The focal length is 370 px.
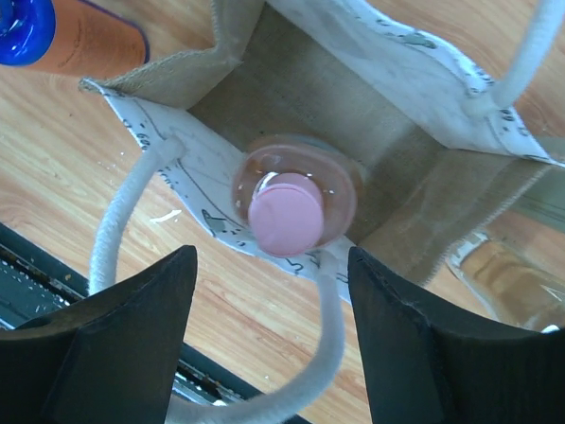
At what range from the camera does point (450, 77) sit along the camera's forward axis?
0.193m

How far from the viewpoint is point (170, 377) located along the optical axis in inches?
4.60

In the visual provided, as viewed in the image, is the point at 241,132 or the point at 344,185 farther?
the point at 241,132

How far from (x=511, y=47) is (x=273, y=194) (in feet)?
0.926

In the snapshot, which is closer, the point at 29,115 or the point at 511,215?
the point at 511,215

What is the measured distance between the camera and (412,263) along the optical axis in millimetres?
221

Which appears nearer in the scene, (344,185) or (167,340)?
(167,340)

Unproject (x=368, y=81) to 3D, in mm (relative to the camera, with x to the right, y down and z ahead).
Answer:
(74, -111, 312)

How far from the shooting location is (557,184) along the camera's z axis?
23.5 centimetres

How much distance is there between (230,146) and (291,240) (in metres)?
0.195

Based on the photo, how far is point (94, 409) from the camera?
0.073 m

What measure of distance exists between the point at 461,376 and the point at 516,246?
0.343 m

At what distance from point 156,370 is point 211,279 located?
0.276 metres

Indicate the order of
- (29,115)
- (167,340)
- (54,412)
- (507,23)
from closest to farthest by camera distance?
(54,412) → (167,340) → (507,23) → (29,115)

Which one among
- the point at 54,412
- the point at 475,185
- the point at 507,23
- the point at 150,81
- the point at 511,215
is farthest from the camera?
the point at 511,215

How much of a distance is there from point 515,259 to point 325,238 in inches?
5.89

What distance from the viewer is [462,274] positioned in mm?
290

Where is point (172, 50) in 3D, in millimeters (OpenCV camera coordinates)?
(-99, -145, 328)

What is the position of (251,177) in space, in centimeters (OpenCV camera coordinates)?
(-1.5, -1.7, 18.0)

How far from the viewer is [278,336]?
385 millimetres

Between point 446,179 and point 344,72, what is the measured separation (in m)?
0.128

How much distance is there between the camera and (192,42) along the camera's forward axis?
324mm

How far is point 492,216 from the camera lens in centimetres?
18.1
